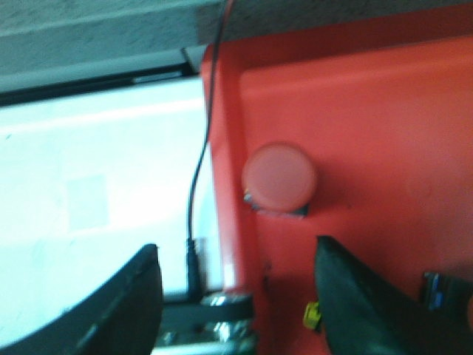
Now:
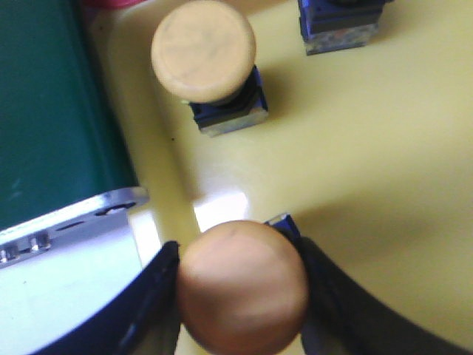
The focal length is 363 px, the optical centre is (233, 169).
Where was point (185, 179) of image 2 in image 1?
out of view
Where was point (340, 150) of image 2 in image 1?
out of view
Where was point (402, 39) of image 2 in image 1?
out of view
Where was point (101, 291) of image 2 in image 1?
out of view
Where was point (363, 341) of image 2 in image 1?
on the gripper
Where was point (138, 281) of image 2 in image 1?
on the gripper
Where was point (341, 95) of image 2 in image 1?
out of view
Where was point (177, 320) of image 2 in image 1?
on the gripper
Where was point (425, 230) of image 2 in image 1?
out of view
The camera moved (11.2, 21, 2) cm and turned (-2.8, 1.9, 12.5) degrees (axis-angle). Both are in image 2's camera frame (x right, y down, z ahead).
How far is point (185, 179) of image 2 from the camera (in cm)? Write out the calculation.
Same point in image 1: out of view, so can't triangulate
Estimated depth ≈ 20.2 cm
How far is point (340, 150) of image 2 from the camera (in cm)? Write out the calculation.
Same point in image 1: out of view, so can't triangulate
Estimated depth ≈ 19.4 cm
